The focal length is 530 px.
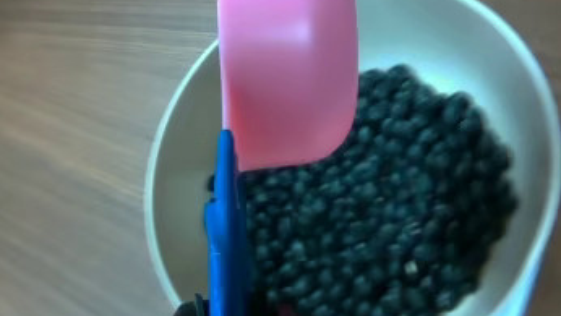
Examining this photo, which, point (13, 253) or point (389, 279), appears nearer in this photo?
point (389, 279)

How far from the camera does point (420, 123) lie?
9.68 inches

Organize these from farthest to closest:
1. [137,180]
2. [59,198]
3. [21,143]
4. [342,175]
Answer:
[21,143] > [59,198] > [137,180] > [342,175]

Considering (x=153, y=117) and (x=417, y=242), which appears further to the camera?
(x=153, y=117)

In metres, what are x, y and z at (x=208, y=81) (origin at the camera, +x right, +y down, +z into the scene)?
(-0.036, -0.038, 0.258)

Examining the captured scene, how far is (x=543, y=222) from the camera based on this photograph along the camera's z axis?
166 mm

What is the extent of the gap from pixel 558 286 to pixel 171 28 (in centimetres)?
32.0

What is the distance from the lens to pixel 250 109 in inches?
4.88

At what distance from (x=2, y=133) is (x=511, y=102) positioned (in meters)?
0.452

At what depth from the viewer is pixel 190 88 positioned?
25.5 cm

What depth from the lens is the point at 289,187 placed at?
10.31 inches

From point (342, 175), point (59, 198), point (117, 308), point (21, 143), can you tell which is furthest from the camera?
point (21, 143)

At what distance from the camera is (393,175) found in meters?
0.248

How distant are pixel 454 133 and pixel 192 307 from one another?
18.2 centimetres

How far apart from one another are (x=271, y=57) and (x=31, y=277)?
0.368 meters

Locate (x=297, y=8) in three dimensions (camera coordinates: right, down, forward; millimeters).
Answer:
(4, -34, 120)

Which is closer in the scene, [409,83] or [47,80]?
[409,83]

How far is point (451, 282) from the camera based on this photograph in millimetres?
221

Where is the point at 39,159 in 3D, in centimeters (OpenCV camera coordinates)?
(-21.2, 0.1, 44.8)

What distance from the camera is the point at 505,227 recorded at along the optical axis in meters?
0.220

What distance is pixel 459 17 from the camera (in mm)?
208

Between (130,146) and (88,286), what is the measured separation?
4.23 inches

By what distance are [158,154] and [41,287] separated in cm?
22.3
